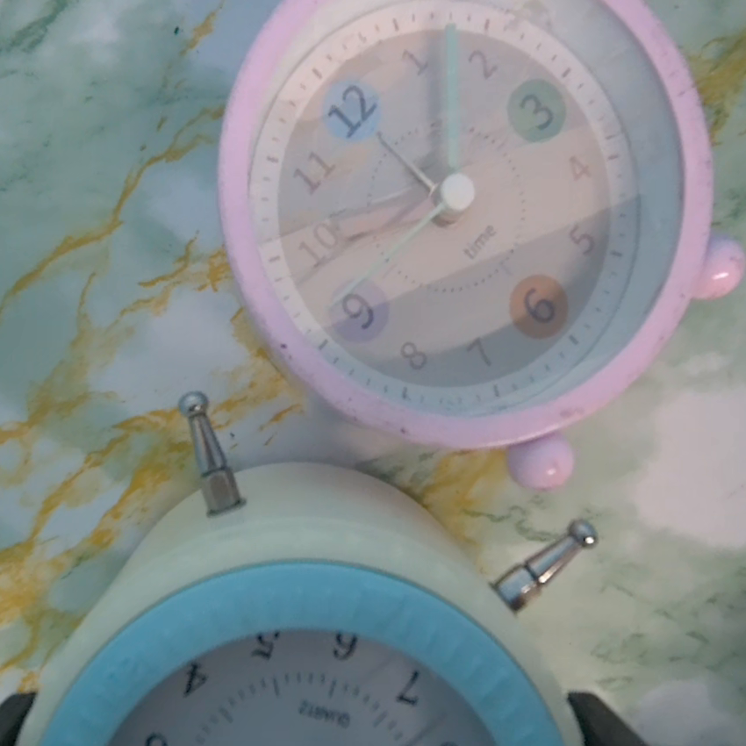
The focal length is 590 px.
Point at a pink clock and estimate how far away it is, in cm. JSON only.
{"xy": [475, 251], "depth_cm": 11.1}
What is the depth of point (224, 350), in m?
0.130
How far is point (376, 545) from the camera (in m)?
0.078
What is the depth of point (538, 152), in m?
0.110
